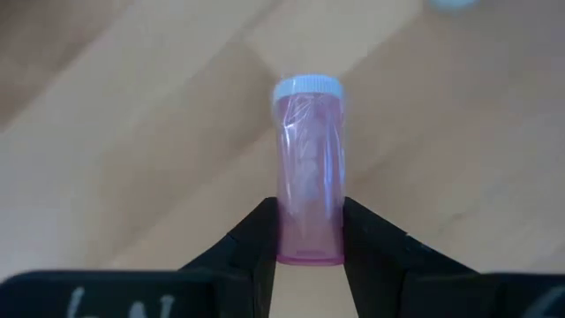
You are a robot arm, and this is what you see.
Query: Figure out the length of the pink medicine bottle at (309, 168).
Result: About 6.2 cm.
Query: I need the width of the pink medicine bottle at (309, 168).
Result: About 2.3 cm.
